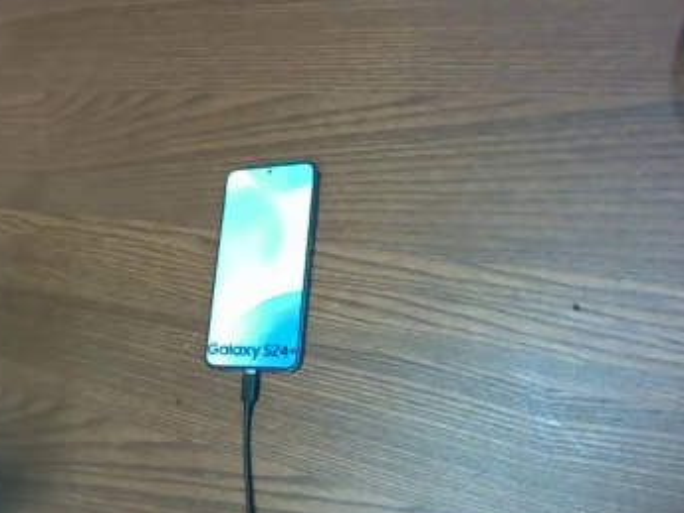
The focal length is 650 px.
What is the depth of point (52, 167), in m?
0.600
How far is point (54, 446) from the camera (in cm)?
53.4
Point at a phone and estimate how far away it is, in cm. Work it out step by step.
Location: (270, 193)
Edges: (252, 369), (272, 166)
Size in the image = √((272 − 252)² + (369 − 166)²) = 204 px
Real size ≈ 15.8 cm
Depth = focal length × real size ÷ size in the image = 650 × 15.8 ÷ 204 = 50.3 cm
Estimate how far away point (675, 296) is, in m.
0.375
